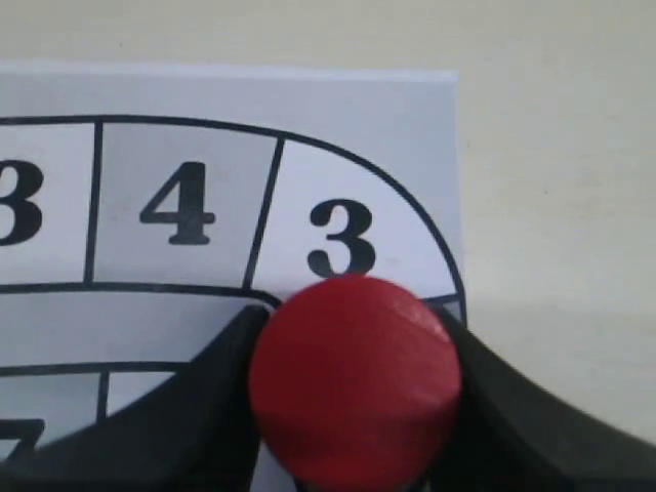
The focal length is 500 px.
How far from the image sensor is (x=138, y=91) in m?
0.140

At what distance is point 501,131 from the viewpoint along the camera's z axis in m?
0.143

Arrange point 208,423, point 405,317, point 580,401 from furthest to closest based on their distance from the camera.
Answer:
point 580,401 > point 405,317 > point 208,423

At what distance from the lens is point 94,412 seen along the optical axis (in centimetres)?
12.4

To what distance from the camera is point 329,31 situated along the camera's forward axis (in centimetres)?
14.6

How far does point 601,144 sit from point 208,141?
0.110 m

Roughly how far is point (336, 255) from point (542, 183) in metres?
0.061

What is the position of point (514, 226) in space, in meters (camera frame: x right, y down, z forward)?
(0.051, 0.000, 0.138)

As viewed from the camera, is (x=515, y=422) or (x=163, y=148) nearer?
(x=515, y=422)

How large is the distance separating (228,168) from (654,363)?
12.4 centimetres

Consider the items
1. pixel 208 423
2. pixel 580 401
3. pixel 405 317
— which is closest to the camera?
pixel 208 423

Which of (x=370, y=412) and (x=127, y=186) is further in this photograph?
(x=127, y=186)

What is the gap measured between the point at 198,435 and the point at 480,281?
0.092 m

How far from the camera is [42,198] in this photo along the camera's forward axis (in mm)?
133

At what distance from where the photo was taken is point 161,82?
0.461 feet

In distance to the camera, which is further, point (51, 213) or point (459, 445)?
point (51, 213)

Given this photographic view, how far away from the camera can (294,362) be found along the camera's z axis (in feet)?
0.295

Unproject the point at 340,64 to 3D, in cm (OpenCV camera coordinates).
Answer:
(0.4, -4.6, 14.4)

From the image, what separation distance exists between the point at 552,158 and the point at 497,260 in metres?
0.034

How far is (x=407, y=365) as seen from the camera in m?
0.088

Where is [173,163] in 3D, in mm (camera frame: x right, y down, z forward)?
(-41, -17, 136)

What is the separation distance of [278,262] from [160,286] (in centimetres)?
3.1

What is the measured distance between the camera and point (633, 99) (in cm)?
14.8
